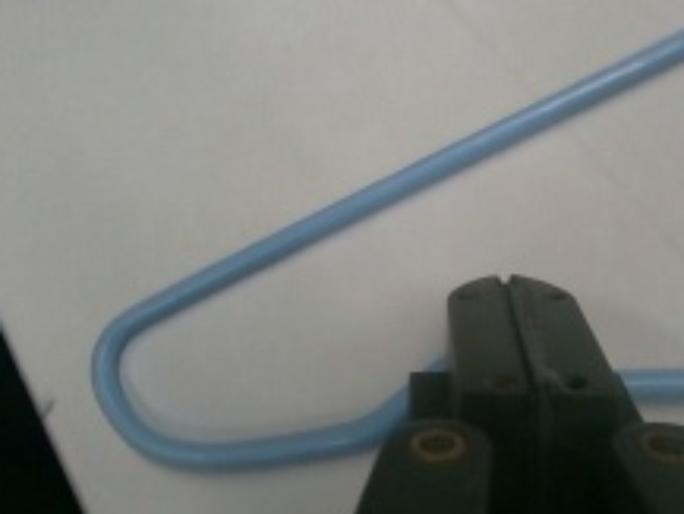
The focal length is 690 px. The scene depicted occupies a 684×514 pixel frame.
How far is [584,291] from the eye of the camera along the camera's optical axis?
111mm

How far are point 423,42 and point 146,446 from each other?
91mm

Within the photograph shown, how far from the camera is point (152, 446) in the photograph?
12.5 cm

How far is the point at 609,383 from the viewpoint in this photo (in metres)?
0.071

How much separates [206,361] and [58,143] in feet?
0.199

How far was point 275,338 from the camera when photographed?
0.125m

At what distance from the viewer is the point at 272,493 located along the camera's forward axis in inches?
4.56

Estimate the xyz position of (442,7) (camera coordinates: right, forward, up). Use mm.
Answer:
(20, 138, 49)

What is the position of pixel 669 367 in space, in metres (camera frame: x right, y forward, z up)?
(0.052, 0.103, -0.018)

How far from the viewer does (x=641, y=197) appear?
11.3cm

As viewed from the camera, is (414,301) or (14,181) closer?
(414,301)

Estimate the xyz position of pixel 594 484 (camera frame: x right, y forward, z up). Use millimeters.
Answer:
(27, 68, -24)

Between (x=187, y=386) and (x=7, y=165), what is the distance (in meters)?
0.066

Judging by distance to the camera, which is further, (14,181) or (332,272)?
(14,181)

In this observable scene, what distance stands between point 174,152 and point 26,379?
5.2cm

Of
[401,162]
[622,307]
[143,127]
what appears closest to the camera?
[622,307]

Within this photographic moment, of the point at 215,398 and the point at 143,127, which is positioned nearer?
the point at 215,398

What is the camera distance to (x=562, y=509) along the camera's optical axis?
6.9cm

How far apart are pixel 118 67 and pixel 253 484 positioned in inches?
3.67

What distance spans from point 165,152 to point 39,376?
1.94 inches

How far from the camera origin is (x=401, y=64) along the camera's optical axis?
136mm

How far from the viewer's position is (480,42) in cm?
13.3

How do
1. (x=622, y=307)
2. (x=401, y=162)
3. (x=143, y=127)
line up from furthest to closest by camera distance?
1. (x=143, y=127)
2. (x=401, y=162)
3. (x=622, y=307)
